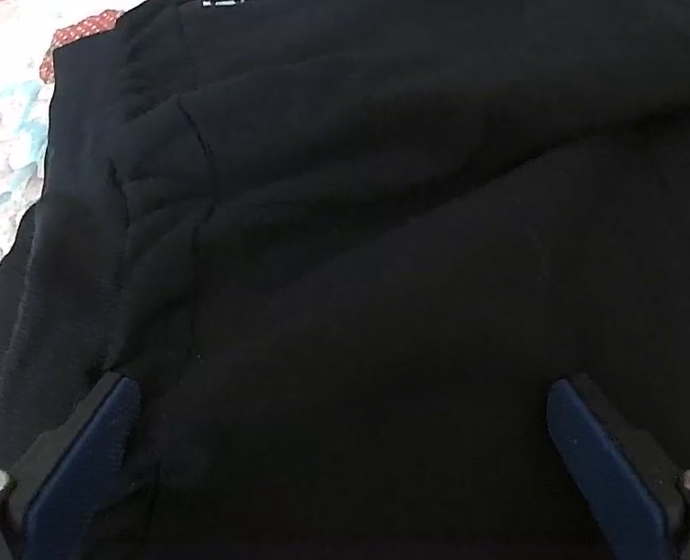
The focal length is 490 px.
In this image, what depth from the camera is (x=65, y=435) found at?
0.275ft

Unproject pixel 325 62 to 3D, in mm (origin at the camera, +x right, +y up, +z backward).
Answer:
(-6, 67, -141)

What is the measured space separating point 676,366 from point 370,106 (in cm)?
11.0

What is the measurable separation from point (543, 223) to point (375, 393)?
2.36 inches

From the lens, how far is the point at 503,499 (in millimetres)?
100

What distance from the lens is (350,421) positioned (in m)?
0.109

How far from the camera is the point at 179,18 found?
19.6 centimetres

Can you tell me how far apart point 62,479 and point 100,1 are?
0.286 m

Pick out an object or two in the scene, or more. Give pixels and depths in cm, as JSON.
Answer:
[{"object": "black pants", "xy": [467, 216], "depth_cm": 12.1}]

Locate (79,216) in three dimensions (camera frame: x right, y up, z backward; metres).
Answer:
(-0.085, 0.019, -0.139)

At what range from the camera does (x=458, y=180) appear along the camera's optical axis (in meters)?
0.130

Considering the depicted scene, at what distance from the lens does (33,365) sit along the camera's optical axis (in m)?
0.114

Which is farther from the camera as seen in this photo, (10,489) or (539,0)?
(539,0)

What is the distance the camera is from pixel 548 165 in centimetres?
12.2

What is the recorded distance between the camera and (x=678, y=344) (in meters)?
0.106

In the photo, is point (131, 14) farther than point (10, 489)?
Yes

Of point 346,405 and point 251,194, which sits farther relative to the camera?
point 251,194

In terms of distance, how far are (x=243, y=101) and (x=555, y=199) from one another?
9.6cm
